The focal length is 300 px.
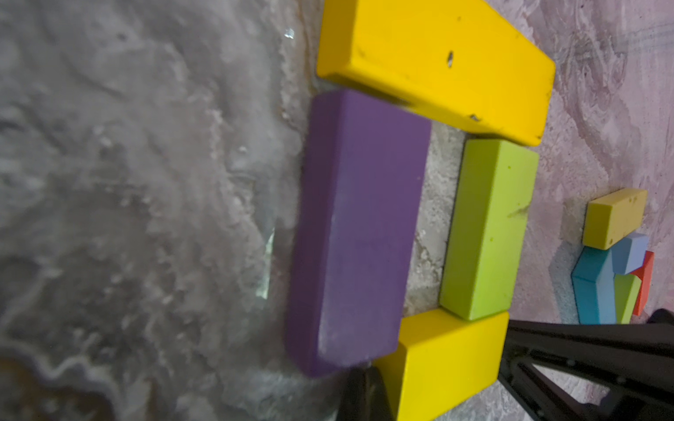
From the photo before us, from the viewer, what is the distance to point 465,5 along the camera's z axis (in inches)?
2.93

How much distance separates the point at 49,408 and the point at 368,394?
2.57 inches

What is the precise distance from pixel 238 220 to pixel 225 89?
2.6 centimetres

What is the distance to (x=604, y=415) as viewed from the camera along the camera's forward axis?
11.7 centimetres

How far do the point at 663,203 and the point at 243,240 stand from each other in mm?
502

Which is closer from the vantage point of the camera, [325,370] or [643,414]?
[325,370]

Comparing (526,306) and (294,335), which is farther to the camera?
(526,306)

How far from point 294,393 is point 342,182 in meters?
0.06

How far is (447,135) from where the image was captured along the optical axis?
10.1 cm

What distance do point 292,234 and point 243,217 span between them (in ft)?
0.04

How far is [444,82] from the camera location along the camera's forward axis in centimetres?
7.5

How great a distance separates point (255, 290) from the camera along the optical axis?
74 millimetres

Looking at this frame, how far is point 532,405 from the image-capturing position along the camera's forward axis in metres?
0.12

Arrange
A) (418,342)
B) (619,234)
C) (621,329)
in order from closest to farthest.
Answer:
(418,342) < (621,329) < (619,234)

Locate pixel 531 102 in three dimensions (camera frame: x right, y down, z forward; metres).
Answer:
(0.069, -0.036, 0.099)

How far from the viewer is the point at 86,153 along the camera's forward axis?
0.05m

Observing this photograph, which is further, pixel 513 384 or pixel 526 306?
pixel 526 306

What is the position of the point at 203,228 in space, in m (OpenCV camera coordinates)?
(-0.028, 0.004, 0.066)

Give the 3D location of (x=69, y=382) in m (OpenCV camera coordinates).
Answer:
(-0.048, 0.029, 0.058)

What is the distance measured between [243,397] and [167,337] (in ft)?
0.08

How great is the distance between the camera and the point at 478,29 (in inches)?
3.09

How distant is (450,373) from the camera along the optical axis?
0.10 meters

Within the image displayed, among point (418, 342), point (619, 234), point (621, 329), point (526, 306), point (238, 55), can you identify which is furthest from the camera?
point (619, 234)
